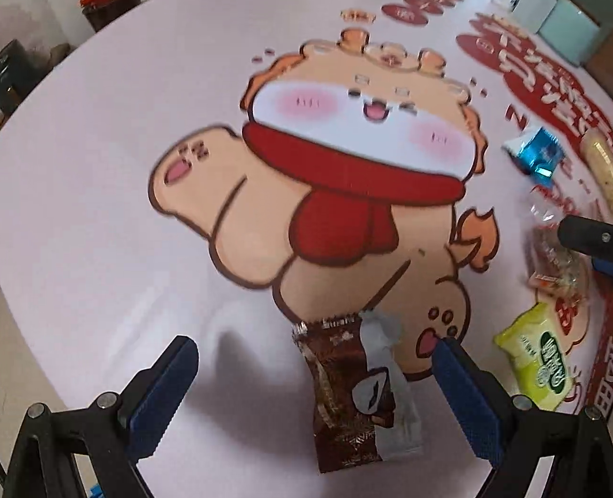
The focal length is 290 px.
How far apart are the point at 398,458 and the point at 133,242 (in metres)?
0.19

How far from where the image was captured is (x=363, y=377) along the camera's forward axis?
0.12 metres

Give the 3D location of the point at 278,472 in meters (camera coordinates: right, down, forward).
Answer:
(-0.014, 0.111, 0.114)

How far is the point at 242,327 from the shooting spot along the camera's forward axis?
13.6cm

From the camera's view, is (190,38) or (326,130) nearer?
(326,130)

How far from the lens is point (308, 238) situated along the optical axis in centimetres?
15.2

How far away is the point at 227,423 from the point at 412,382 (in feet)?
0.31

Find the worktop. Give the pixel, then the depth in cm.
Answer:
[99,165], 16.0 cm

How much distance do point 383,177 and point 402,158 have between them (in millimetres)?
21

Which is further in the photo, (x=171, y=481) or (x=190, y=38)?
(x=190, y=38)

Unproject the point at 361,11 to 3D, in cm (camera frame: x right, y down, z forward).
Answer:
(5.7, -25.8, 23.4)

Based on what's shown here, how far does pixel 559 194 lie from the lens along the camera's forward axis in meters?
0.18

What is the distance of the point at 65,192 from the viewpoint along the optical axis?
0.15 m

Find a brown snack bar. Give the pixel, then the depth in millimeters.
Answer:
(346, 406), 112 millimeters

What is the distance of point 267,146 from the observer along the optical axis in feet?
0.55

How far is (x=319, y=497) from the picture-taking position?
4.33 inches

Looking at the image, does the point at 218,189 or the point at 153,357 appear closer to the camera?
the point at 153,357

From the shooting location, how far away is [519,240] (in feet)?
0.53

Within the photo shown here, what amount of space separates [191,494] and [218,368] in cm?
7.9
